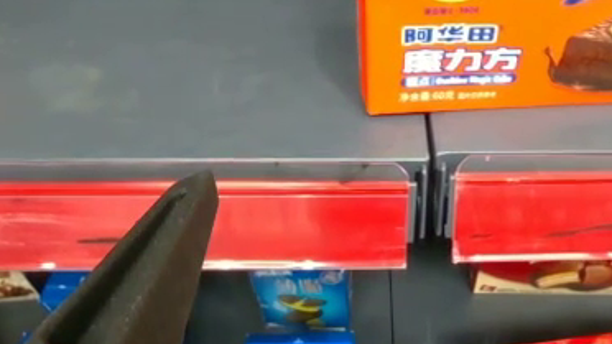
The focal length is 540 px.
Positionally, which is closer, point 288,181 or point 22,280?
point 288,181

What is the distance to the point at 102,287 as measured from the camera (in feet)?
0.29

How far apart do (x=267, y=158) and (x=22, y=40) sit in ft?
0.53

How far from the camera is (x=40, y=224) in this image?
0.798 feet

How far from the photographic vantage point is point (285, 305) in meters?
0.56

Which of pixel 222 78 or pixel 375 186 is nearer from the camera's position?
pixel 375 186

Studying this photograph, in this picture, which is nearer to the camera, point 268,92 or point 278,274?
point 268,92

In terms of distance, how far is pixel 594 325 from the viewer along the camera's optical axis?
555 millimetres

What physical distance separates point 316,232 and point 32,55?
0.580 feet

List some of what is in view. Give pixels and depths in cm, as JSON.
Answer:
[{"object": "red price strip", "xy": [277, 224], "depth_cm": 23.1}]

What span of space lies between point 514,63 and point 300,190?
10.4cm

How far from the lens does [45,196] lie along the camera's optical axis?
237 mm

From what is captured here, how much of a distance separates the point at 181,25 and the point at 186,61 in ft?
0.10

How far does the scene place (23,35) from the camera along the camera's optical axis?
0.31 m

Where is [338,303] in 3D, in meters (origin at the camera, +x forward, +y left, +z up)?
(0.547, -0.034, -0.135)

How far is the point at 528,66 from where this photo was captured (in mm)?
220

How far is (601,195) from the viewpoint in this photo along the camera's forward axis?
0.690 ft

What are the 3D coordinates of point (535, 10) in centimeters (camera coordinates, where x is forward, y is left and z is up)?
(20.2, -8.9, 6.3)
